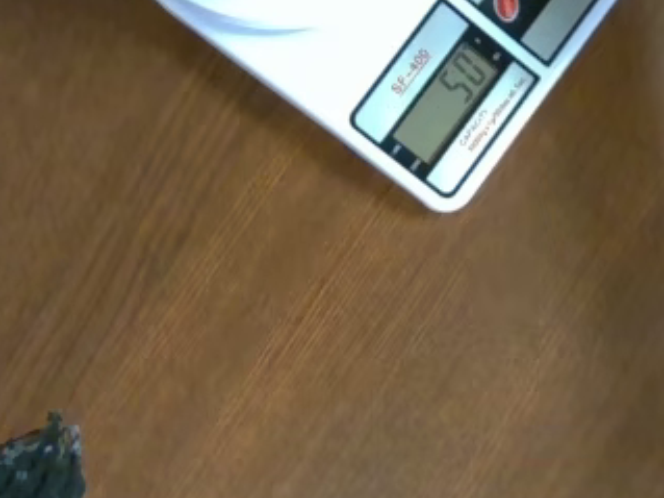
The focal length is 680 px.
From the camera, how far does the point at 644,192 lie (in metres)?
0.298

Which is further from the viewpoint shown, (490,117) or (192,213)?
(192,213)

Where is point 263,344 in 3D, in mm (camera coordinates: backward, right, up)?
(-306, -29, -42)

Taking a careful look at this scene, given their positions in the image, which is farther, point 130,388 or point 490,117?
point 130,388

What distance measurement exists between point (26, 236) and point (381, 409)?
175 mm

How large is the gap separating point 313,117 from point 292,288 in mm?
76

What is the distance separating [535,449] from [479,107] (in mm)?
155

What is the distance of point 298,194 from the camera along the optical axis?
307mm

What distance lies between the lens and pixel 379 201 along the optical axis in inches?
11.99

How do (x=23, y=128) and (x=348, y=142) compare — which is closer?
(x=348, y=142)

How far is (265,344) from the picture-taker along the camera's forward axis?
12.05 inches

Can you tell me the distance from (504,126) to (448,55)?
0.039m

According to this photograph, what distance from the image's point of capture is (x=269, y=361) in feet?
1.004

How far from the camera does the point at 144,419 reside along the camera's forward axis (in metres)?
0.308

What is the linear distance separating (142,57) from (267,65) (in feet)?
0.213

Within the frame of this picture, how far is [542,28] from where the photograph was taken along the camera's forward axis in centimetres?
28.6

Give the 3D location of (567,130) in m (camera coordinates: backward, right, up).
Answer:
(-0.300, 0.108, 0.055)

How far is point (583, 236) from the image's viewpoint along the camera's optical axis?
29.9 centimetres

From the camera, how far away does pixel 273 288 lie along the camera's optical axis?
30.6 centimetres

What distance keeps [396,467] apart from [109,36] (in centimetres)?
23.2

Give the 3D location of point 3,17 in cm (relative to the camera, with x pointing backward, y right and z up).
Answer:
(-31.7, -14.6, 10.4)
